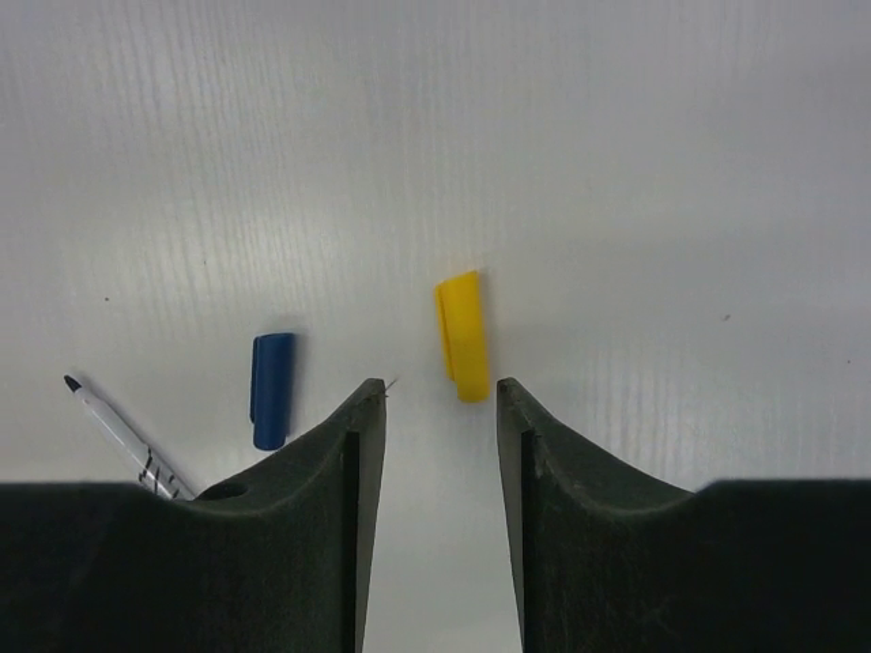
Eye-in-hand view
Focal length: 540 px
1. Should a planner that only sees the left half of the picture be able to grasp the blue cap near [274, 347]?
Yes
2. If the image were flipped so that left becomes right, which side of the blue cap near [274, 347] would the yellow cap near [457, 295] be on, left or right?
Left
